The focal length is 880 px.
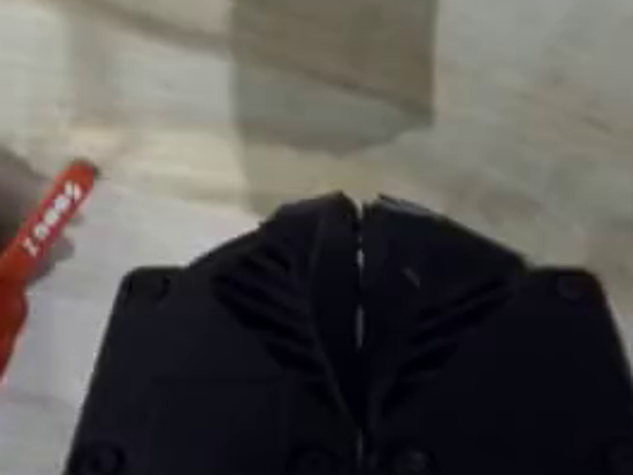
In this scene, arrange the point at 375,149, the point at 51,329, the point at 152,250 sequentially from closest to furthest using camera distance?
the point at 375,149 < the point at 152,250 < the point at 51,329

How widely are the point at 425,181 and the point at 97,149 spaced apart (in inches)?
3.34

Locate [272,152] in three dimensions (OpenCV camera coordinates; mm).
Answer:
(-11, -22, 224)

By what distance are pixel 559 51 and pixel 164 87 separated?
9.5cm

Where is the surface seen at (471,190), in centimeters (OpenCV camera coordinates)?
(4.1, -1.2, 23.0)

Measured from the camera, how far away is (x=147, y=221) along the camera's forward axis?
0.240 metres

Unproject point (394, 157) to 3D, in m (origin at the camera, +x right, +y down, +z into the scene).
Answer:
(0.020, -0.021, 0.224)

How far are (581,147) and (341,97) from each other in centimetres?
6.3

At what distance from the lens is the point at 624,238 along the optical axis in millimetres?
239

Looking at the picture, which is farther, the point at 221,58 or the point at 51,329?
the point at 51,329

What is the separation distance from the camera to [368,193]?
231mm

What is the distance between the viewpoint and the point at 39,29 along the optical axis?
20.4 cm

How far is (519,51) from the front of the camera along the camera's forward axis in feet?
0.666

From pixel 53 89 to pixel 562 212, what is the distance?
134 mm

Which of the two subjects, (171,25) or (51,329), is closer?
(171,25)

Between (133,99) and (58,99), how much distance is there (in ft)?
0.060

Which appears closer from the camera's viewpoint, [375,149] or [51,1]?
[51,1]

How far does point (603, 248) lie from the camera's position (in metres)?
0.241

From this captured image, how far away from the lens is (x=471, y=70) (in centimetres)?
20.7

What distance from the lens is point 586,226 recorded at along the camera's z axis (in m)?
0.237

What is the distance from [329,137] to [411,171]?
0.023 m

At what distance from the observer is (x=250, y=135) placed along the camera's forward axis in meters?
0.221

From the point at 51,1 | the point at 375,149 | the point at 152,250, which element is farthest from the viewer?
the point at 152,250
